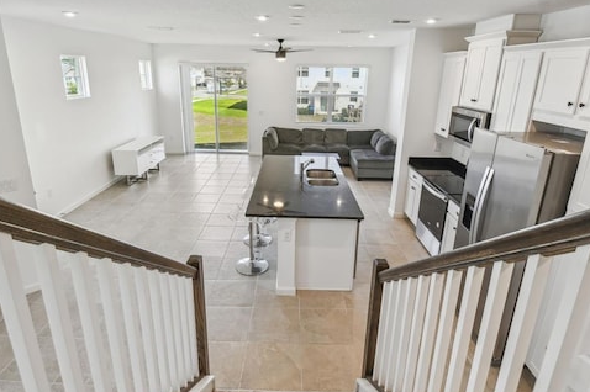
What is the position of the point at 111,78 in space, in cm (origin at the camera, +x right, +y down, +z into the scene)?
(-355, -229, 662)

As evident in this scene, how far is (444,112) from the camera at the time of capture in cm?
481

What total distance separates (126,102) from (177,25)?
10.6 ft

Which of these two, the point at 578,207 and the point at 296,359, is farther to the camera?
the point at 296,359

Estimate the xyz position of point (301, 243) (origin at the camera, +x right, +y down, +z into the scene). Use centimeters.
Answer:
(7, 48, 369)

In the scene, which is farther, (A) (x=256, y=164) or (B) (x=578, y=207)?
(A) (x=256, y=164)

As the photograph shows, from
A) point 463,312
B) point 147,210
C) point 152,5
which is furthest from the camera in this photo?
point 147,210

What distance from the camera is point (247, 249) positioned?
4.58 metres

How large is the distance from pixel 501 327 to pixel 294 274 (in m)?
1.88

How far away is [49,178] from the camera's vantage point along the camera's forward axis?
498cm

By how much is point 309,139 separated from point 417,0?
6019mm

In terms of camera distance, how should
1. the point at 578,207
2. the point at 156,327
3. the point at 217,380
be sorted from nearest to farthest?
the point at 156,327 → the point at 578,207 → the point at 217,380

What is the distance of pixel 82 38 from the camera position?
5.56 m

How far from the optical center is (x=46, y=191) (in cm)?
491

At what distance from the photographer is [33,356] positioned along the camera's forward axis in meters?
0.83

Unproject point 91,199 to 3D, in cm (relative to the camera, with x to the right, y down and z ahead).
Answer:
(-355, 4, 610)

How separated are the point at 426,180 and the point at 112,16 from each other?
172 inches

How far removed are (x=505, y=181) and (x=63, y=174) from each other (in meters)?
5.77

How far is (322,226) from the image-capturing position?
3.59m

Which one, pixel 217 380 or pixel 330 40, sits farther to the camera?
pixel 330 40

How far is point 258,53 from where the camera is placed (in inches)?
342

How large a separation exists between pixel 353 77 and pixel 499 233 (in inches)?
274

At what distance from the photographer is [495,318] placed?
1024mm
